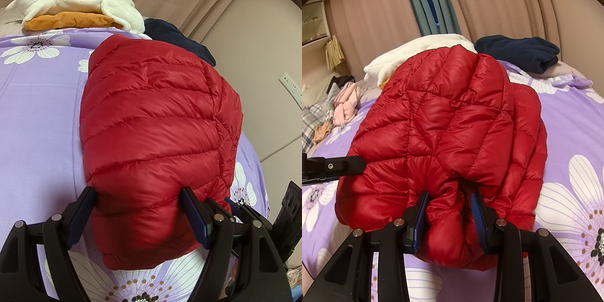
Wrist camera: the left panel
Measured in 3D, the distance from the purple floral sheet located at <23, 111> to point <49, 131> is 3 inches.
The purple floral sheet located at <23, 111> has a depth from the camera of 6 inches.
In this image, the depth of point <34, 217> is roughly 4 inches.
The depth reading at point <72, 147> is 7 inches.
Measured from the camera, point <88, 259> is 4 inches away.
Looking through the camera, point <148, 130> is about 4 inches away.
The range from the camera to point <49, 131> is 7 inches.
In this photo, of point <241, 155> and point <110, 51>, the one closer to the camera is point <110, 51>.
